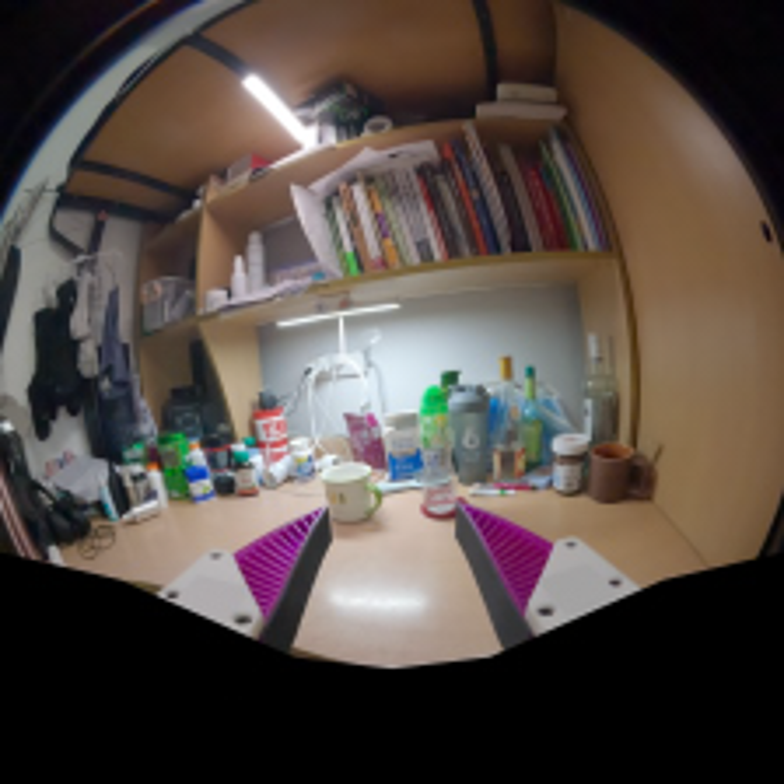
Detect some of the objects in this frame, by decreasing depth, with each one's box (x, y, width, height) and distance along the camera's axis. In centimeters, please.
white glue bottle: [245, 231, 21, 63]; 75.0 cm
white glue bottle: [231, 256, 17, 42]; 67.4 cm
green bottle: [522, 364, 20, 108]; 64.1 cm
gray shaker bottle: [448, 385, 42, 98]; 61.6 cm
clear glass bottle: [490, 357, 35, 123]; 60.7 cm
book: [340, 182, 34, 91]; 59.5 cm
book: [357, 175, 45, 95]; 57.8 cm
book: [378, 172, 42, 94]; 57.3 cm
clear glass bottle: [584, 332, 36, 112]; 54.2 cm
book: [441, 140, 45, 116]; 53.1 cm
white mug: [322, 462, 60, 60]; 52.7 cm
book: [452, 140, 48, 116]; 51.0 cm
book: [494, 164, 38, 88]; 50.4 cm
book: [462, 122, 49, 130]; 47.9 cm
book: [497, 144, 49, 108]; 46.9 cm
brown mug: [588, 441, 66, 63]; 41.8 cm

